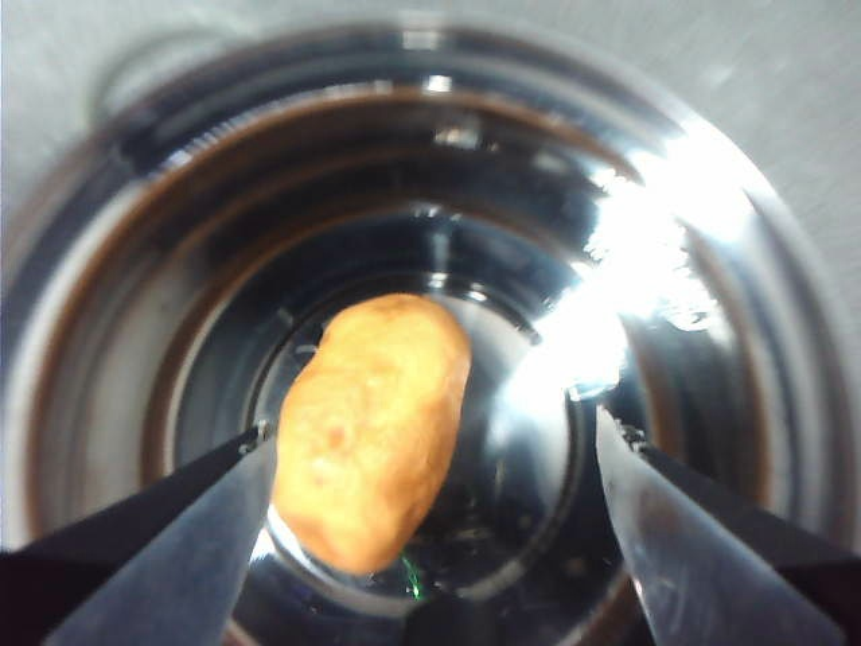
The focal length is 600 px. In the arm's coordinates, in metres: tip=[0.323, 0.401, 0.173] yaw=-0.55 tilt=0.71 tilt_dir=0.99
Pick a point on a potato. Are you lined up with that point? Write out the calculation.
Potato: at (369, 423)
Spot straight below the gripper: (433, 466)
Offset right in the picture ≈ -0.019 m
Offset up in the picture ≈ 0.012 m
Picture right, in the arm's axes = (cos(yaw), sin(yaw)) = (cos(-0.55), sin(-0.55)) = (0.853, -0.523)
Picture up, in the arm's axes = (-sin(yaw), cos(yaw)) = (0.523, 0.853)
Move = offset right · picture right + offset up · picture up = -0.019 · (0.853, -0.523) + 0.012 · (0.523, 0.853) = (-0.010, 0.020) m
Goal = tip + move = (0.323, 0.401) + (-0.010, 0.020) = (0.313, 0.421) m
Length of the move = √((-0.010)² + 0.020²) = 0.022 m
Lined up (within 0.02 m)? 0.022 ≥ 0.02, so no
